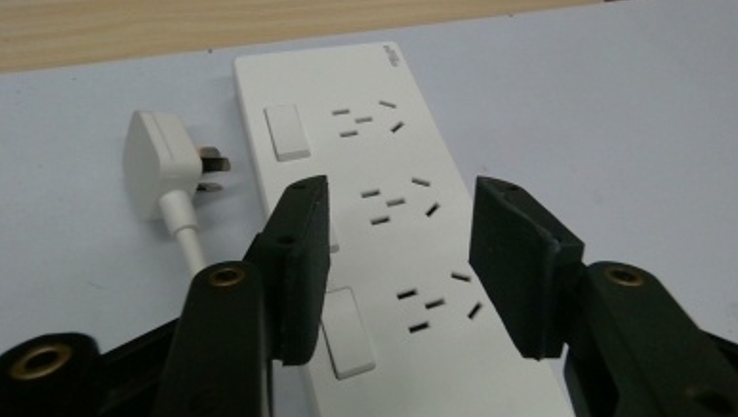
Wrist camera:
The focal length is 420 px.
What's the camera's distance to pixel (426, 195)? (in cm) 17.5 centimeters
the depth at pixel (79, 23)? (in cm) 25.0 centimeters
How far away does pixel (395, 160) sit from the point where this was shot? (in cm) 18.2 centimeters
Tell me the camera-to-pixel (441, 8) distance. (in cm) 31.1 centimeters
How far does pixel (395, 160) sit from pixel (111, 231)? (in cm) 12.3 centimeters
